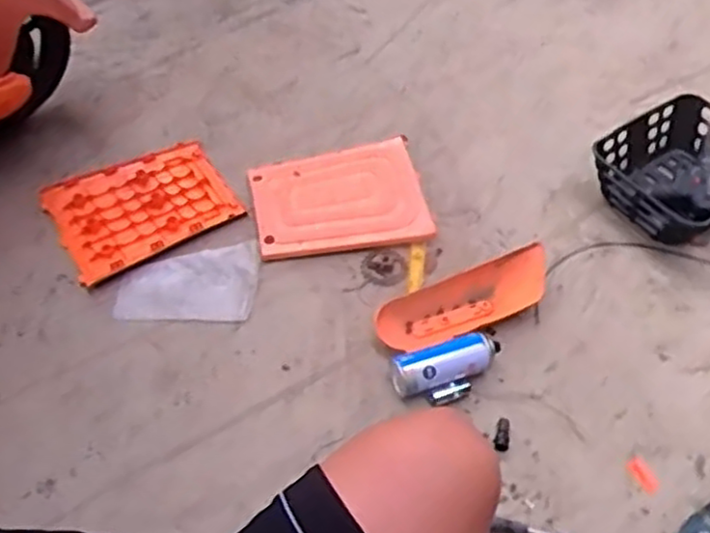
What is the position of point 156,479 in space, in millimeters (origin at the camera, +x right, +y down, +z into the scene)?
(-300, 321, 1086)

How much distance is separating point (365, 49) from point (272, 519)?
1464 mm

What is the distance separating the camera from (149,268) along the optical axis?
1322 millimetres

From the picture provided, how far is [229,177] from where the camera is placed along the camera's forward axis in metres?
1.527

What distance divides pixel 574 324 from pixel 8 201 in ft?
3.625

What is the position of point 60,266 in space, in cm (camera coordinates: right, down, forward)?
(-53.1, 0.1, 129.5)

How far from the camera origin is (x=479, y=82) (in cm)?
175.2

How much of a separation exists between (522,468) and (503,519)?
0.326 feet

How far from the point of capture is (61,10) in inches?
51.01

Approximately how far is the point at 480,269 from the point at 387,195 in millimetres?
258

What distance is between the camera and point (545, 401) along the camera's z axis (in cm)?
122.3

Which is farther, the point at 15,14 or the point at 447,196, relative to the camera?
the point at 447,196

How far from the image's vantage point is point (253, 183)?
145.0cm

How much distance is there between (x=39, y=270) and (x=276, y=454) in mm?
556

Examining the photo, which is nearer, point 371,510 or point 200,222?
point 371,510

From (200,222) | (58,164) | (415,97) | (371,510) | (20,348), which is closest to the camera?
(371,510)

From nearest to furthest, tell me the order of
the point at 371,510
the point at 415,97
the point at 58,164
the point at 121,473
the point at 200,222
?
the point at 371,510
the point at 121,473
the point at 200,222
the point at 58,164
the point at 415,97

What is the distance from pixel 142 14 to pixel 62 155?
17.71 inches

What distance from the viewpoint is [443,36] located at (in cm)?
187.5

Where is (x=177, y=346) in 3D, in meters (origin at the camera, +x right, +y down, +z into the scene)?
(-0.304, 0.137, 1.235)

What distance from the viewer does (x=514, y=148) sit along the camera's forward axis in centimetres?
158.1

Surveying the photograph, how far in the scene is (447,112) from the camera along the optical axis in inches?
65.58

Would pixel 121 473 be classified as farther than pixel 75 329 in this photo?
No
